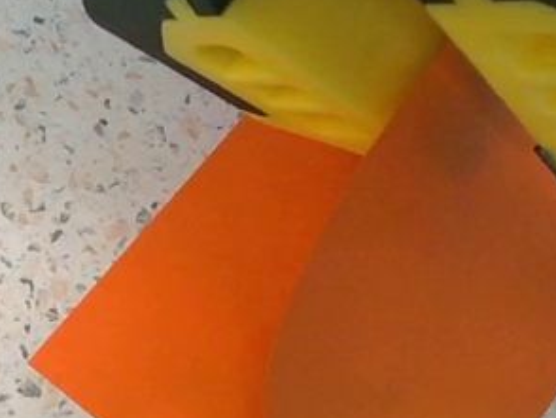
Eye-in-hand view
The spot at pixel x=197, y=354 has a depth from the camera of 0.153 m.
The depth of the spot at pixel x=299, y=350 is 0.156 m.
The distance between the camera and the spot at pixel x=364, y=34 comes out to 0.108 m.
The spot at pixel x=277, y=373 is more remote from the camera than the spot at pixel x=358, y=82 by 0.046 m.
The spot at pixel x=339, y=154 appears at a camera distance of 0.166 m.
